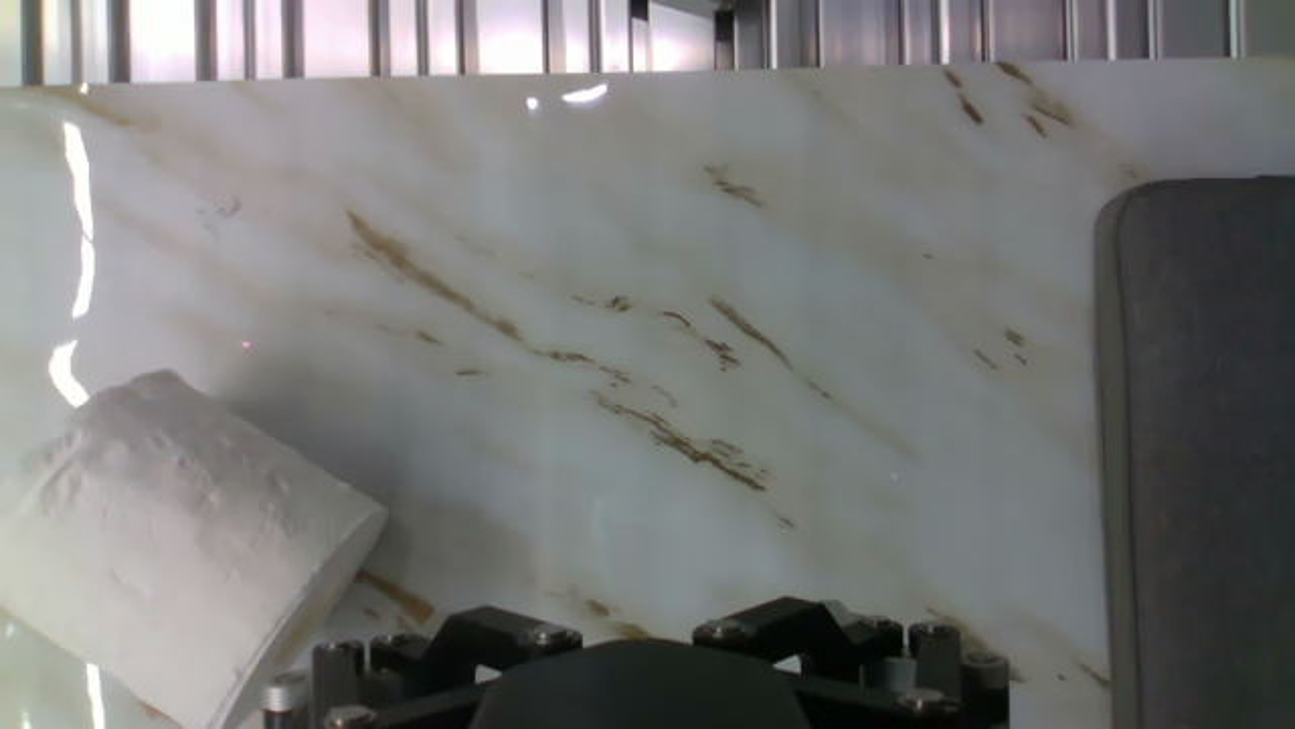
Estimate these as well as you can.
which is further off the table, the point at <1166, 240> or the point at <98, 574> point at <98, 574>
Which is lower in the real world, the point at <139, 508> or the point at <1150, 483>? point at <1150, 483>
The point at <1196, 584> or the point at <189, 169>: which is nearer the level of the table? point at <189, 169>
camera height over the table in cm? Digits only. 42.5
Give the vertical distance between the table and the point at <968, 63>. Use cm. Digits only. 0.0
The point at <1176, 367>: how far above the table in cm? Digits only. 2.4
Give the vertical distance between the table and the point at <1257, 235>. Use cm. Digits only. 2.4
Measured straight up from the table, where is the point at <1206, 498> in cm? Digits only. 2.4
